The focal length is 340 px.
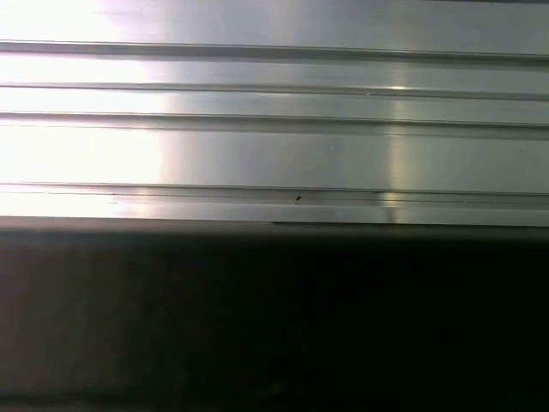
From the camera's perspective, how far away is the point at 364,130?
19.7cm

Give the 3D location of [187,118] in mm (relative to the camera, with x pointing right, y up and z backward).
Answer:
(-49, 52, -194)

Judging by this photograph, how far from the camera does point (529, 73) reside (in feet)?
0.635

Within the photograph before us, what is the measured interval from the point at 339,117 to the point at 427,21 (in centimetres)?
7.4

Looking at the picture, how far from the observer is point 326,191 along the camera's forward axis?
196 millimetres

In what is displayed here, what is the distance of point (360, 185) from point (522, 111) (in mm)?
104

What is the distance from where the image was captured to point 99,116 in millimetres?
190

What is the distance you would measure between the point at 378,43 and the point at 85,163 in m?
0.181

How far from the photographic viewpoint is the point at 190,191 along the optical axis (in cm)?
19.6

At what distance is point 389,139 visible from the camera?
0.649ft

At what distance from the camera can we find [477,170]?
0.646 feet

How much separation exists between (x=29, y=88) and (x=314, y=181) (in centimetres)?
16.7

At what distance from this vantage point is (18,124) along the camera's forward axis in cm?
18.8

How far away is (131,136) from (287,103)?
0.091 meters

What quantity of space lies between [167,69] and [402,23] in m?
0.136

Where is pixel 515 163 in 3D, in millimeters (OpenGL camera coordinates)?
(142, 28, -197)

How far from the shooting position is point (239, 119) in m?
0.195

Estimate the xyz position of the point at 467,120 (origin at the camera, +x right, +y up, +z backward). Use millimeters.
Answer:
(113, 53, -196)
